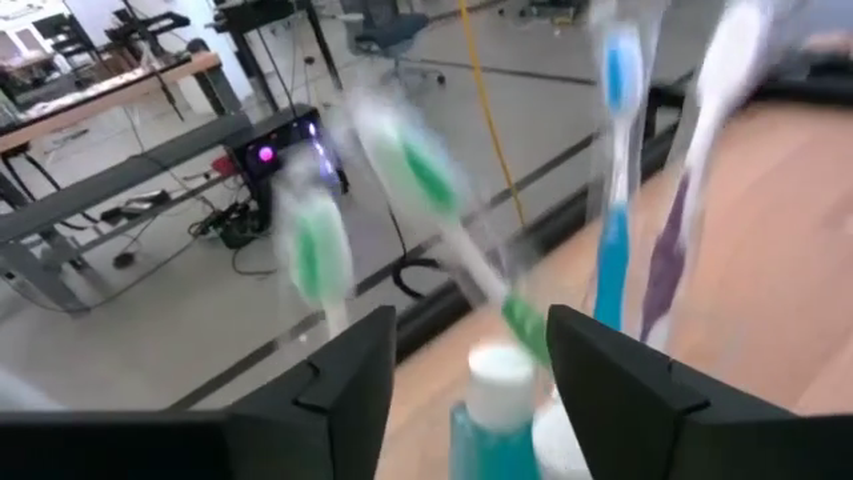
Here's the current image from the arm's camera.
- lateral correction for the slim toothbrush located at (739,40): right
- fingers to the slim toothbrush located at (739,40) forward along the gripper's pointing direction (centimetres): 7.0
